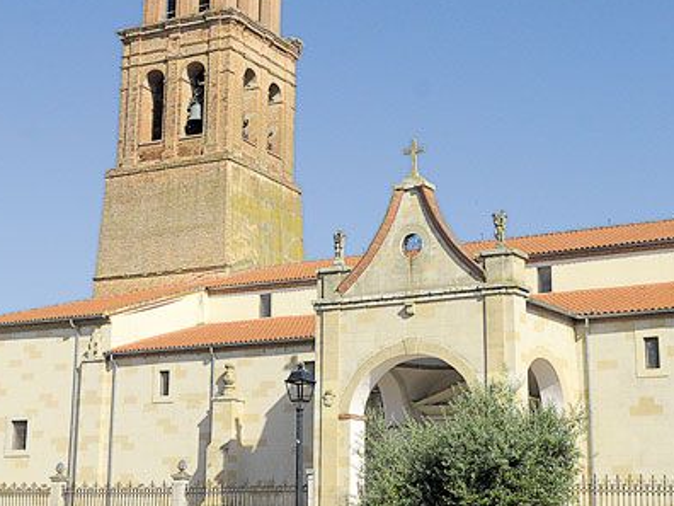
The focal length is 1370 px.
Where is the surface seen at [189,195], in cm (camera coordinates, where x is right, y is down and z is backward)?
(-621, -244, -5758)

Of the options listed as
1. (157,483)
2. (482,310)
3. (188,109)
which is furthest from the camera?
(188,109)

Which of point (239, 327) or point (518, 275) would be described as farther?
point (239, 327)

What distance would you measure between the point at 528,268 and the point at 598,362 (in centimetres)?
614

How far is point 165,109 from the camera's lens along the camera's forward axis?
197 feet

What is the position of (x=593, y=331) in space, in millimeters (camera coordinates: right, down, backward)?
(7240, 2201, -39365)

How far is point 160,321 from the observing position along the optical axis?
4854 centimetres

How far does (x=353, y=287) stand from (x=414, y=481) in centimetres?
1674

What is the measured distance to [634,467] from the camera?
37561 millimetres

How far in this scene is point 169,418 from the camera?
145 ft

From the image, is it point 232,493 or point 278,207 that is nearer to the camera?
point 232,493

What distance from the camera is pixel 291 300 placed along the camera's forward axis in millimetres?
47921

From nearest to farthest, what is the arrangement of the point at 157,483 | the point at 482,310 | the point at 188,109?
1. the point at 482,310
2. the point at 157,483
3. the point at 188,109

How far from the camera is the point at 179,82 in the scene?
197 ft

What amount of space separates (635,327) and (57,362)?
65.6 feet

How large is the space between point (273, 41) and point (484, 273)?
2857 centimetres

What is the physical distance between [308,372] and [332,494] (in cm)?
1607

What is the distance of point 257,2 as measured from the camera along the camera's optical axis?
207ft

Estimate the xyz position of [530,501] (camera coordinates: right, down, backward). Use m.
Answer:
(3.07, 3.96, -22.25)

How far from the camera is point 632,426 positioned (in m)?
38.0

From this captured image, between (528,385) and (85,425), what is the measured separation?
1556 cm

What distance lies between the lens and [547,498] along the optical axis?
22.4 metres

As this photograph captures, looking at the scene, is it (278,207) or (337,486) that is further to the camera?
(278,207)
